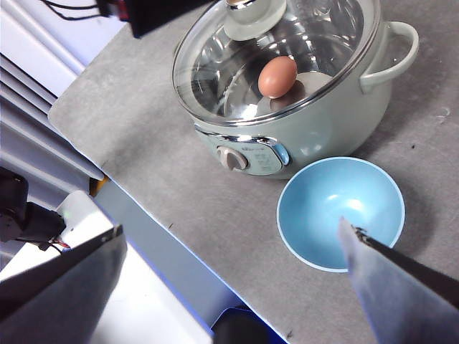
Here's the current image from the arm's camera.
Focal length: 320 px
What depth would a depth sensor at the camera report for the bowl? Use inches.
14
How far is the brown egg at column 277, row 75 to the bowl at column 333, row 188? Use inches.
6
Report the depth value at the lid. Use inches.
16
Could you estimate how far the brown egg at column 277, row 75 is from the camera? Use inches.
15
